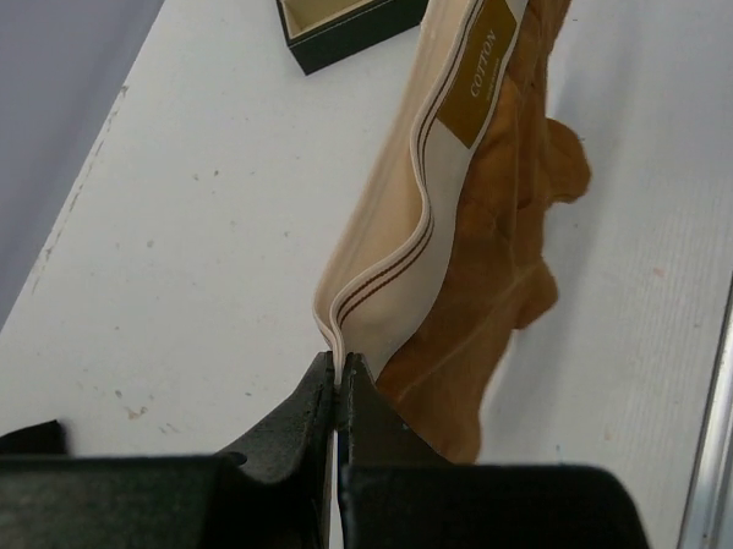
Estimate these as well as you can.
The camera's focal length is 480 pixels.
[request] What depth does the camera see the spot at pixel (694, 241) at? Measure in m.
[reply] 0.361 m, roughly.
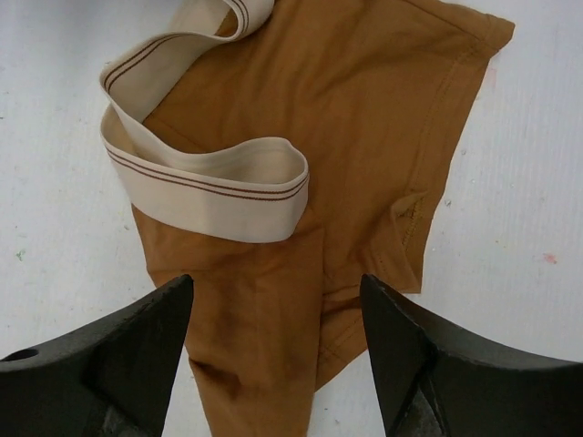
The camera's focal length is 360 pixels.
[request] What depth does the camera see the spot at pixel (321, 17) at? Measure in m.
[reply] 0.207 m, roughly.
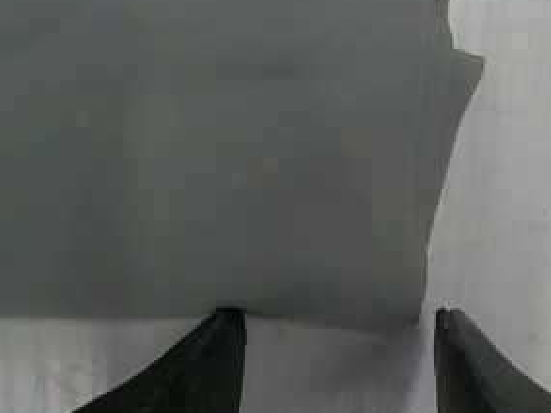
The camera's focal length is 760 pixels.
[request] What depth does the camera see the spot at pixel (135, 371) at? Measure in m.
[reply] 0.155 m, roughly.
